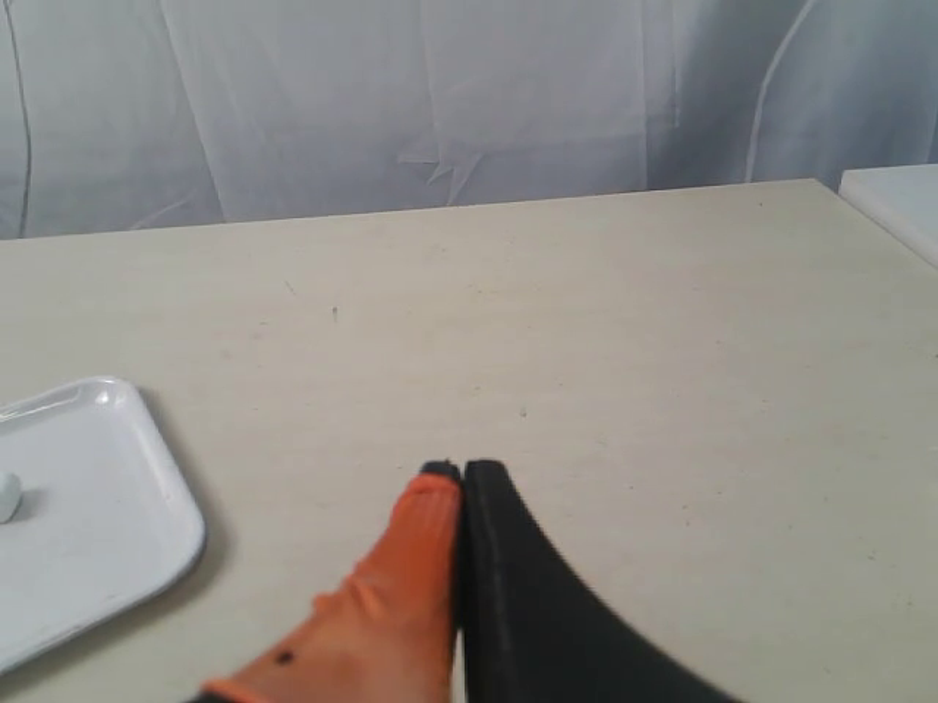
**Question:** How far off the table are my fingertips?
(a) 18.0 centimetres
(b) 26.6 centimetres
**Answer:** a

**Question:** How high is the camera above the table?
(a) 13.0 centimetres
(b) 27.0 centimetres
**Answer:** b

